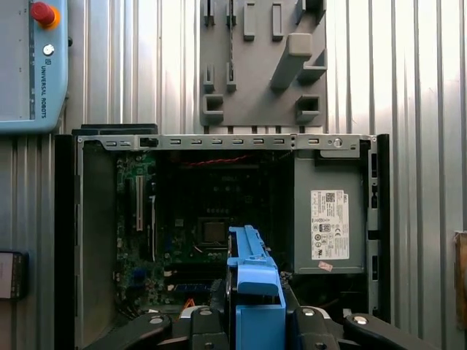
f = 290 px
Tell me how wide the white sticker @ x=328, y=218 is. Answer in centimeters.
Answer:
approx. 4.3 cm
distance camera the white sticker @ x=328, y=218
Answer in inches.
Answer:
approx. 12.7 in
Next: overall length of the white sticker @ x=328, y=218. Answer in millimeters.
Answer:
approx. 77 mm
